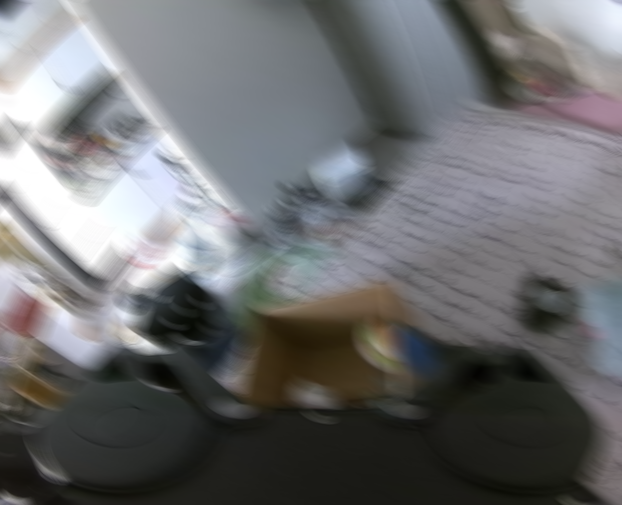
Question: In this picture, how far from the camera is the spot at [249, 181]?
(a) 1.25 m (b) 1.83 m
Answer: (a) 1.25 m

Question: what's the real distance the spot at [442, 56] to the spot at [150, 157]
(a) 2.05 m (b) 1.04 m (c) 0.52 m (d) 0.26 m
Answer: (a) 2.05 m

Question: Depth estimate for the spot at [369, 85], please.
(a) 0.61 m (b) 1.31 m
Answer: (b) 1.31 m

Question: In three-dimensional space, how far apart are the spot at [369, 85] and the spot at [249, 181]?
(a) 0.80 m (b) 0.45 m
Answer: (a) 0.80 m

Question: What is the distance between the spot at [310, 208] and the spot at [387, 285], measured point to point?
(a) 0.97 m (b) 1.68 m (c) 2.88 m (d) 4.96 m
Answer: (a) 0.97 m

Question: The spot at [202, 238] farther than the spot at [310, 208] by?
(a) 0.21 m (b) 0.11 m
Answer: (a) 0.21 m

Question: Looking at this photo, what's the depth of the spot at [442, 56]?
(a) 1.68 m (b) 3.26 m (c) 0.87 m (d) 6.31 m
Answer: (c) 0.87 m

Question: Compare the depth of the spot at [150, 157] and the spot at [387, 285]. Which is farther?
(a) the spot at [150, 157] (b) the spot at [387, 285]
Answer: (a) the spot at [150, 157]

